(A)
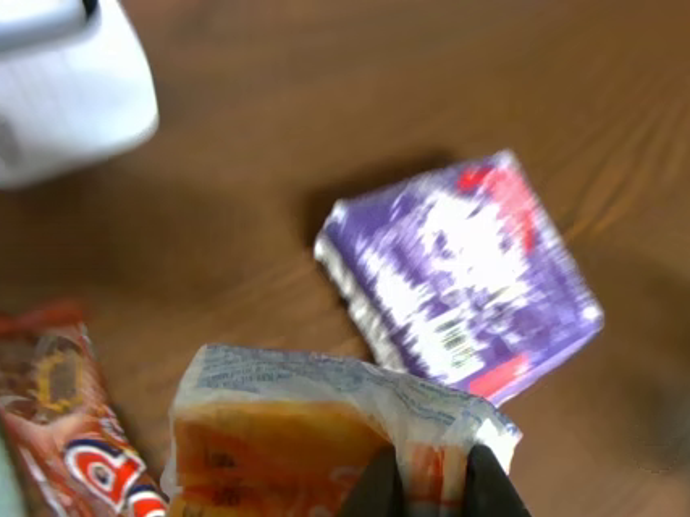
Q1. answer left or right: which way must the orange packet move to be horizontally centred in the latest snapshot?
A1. Right.

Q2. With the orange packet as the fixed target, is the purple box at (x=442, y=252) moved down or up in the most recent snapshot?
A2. Down.

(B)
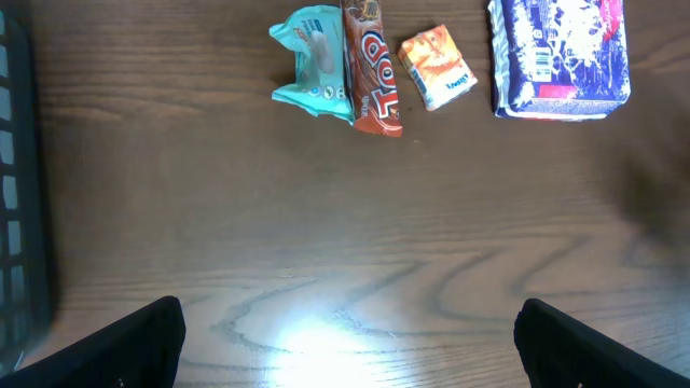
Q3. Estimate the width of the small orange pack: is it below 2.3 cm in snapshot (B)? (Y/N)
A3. N.

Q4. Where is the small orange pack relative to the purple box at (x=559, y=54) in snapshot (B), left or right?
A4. Left.

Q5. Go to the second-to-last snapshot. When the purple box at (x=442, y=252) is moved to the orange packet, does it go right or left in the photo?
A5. Left.

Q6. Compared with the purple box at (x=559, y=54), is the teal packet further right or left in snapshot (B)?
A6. Left.

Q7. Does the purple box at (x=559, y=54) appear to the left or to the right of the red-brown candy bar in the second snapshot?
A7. Right.

